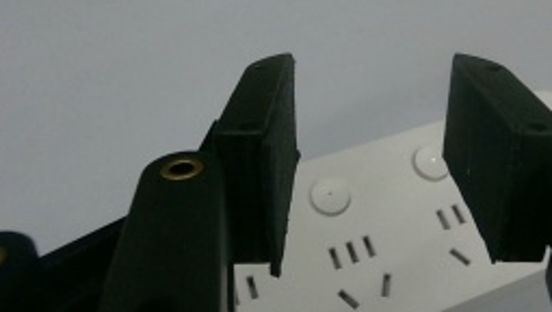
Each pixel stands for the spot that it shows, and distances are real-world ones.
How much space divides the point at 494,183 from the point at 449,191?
0.09 meters

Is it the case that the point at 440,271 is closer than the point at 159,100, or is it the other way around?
the point at 440,271

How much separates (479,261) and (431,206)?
0.97 inches

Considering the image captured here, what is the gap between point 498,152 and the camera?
8.1cm

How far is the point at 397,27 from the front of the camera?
0.25 m

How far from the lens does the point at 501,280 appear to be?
6.17 inches

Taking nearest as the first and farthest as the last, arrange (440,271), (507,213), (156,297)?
1. (156,297)
2. (507,213)
3. (440,271)

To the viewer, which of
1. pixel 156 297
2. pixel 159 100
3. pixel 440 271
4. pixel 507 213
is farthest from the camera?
pixel 159 100

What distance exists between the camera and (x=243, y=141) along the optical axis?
3.19 inches

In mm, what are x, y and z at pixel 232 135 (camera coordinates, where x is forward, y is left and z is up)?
(81, 7, 4)

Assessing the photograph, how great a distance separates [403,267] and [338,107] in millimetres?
95

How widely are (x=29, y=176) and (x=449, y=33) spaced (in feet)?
0.72

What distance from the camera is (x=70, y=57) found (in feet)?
0.84

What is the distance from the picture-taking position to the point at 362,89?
23.5 centimetres

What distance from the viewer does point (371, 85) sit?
9.27 inches

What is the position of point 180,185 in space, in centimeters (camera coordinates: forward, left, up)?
(7.6, 1.4, -0.4)

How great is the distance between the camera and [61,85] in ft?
0.81

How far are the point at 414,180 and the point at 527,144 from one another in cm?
10.2

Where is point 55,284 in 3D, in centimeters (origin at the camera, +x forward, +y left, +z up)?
(7.4, 3.1, -1.8)

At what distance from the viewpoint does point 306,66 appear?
0.24 metres

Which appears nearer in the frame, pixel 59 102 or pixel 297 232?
pixel 297 232

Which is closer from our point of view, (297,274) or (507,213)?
(507,213)

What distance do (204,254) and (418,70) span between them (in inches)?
8.01
